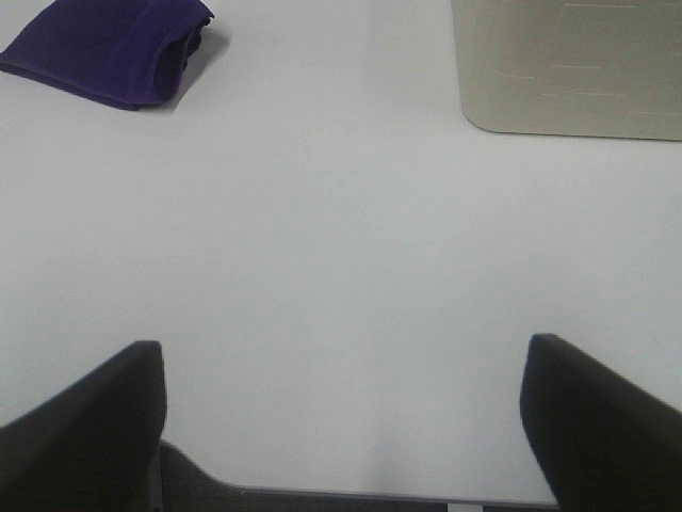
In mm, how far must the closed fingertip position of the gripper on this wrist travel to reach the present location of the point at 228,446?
240

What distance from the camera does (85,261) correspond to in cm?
39.9

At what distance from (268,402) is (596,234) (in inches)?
10.88

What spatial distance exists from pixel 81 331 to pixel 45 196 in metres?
0.128

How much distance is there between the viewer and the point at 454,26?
535 millimetres

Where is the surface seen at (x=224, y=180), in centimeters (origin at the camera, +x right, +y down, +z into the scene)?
(-9.7, -4.7, 44.1)

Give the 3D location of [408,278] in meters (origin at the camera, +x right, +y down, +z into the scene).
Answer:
(0.050, 0.030, 0.393)

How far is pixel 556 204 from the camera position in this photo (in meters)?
0.430

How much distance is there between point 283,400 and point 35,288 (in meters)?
0.200

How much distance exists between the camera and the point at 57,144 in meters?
0.461

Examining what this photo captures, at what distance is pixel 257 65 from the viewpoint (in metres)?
0.517

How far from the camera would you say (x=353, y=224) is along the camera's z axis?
1.372 feet

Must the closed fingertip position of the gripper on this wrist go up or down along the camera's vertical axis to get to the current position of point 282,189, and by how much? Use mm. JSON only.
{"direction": "up", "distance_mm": 71}

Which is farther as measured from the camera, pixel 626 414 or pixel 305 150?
pixel 305 150

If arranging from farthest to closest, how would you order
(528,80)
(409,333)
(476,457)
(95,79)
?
(95,79)
(528,80)
(409,333)
(476,457)

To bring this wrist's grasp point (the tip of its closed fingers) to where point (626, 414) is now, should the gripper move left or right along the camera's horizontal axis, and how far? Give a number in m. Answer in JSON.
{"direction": "right", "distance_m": 0.044}

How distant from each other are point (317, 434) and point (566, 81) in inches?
12.45

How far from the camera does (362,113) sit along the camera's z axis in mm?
483

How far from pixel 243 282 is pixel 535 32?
0.273 m

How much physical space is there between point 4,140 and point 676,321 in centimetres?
54.9

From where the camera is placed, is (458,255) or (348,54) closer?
(458,255)

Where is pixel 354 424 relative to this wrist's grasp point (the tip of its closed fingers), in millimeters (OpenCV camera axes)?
(8, 86, 216)

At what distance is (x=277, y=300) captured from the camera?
1.255ft

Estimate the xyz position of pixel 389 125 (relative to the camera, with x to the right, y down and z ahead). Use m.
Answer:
(0.043, -0.100, 0.476)

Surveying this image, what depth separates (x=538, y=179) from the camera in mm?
444

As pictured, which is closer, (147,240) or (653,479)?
(653,479)

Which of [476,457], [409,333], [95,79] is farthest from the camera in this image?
[95,79]
